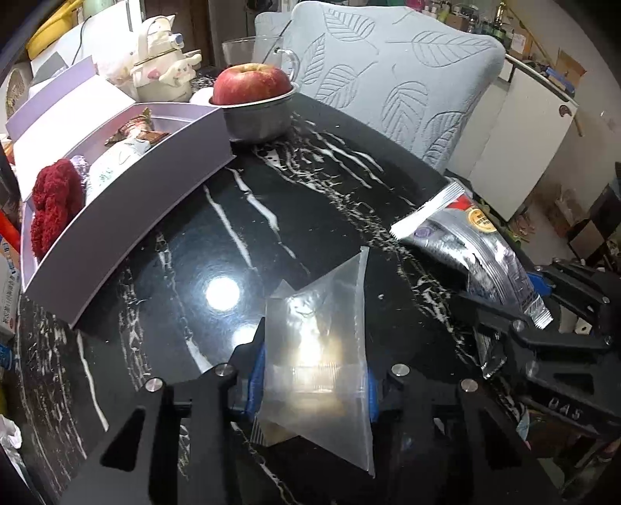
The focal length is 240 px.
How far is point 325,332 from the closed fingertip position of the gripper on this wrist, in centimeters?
5.1

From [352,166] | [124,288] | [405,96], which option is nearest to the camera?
[124,288]

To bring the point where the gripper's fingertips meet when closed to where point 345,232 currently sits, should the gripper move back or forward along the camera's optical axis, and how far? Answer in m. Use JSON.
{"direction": "forward", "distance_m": 0.033}

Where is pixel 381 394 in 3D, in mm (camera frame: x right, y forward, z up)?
(24, 69, -44)

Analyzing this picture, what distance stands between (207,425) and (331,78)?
518mm

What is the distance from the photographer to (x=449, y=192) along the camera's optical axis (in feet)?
0.479

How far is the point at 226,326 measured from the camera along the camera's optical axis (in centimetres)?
12.7

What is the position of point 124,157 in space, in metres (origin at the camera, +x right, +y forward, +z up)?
(-0.163, 0.148, 0.094)

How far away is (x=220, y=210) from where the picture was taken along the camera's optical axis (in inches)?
6.85

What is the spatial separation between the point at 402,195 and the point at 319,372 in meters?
0.166

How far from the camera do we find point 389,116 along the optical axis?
328 millimetres

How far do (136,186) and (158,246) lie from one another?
4.9cm

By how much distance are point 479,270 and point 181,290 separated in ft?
0.596

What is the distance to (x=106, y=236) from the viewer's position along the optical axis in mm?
125

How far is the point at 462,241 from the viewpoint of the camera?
0.121 meters

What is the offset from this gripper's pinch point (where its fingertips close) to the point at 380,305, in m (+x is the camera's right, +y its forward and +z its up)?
(0.043, 0.005, 0.009)

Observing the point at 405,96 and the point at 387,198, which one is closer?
the point at 387,198

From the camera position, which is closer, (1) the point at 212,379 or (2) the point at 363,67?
(1) the point at 212,379

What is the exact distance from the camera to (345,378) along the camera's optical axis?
7.6 centimetres

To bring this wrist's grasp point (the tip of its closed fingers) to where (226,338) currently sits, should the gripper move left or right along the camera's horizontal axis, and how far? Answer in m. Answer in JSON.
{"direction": "left", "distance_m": 0.046}

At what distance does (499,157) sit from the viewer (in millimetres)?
934

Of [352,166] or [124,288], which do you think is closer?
[124,288]

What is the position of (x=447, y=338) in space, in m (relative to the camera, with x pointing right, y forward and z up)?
(0.085, 0.124, -0.046)

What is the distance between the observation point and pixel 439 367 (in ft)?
0.375

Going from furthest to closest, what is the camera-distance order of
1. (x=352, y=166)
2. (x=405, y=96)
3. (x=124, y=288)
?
(x=405, y=96) > (x=352, y=166) > (x=124, y=288)

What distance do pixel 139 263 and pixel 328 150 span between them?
0.201 m
